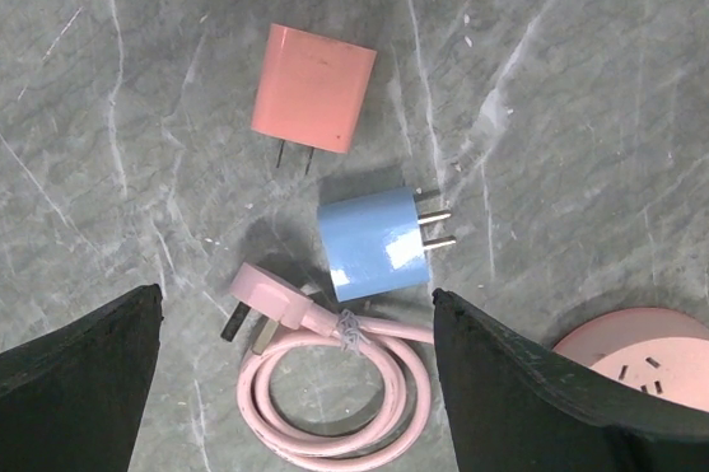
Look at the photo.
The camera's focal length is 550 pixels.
To move the round pink socket away from the middle of the image, do I slide it left or right?
=> right
With zero at the image's left edge, would a horizontal ruler reading at the round pink socket exceed one at the blue plug adapter at pixel (368,244)?
=> yes
